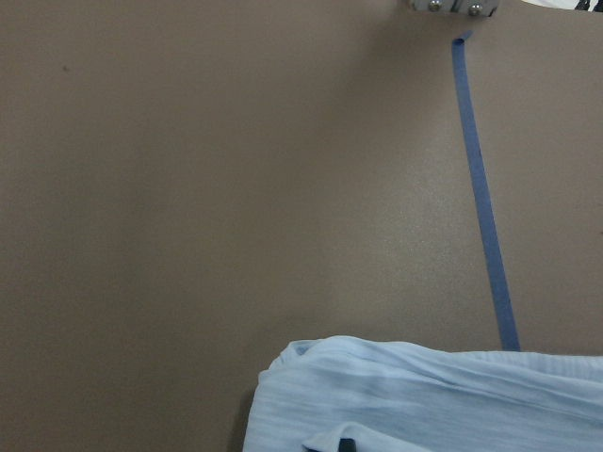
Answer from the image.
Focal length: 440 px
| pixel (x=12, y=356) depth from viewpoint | 21.3 cm |
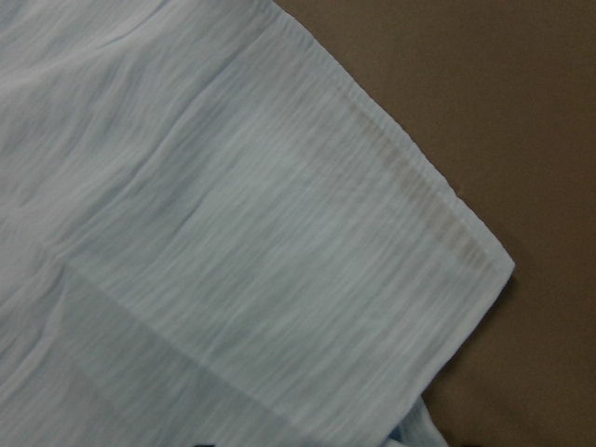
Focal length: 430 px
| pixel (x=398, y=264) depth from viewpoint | 16.8 cm |
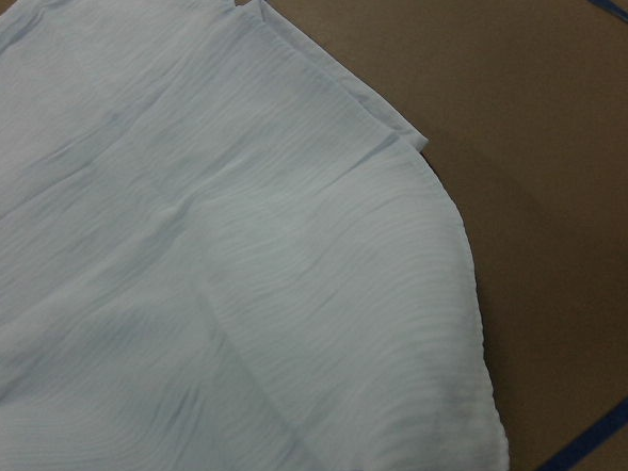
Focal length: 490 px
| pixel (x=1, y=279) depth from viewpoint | 38.5 cm |
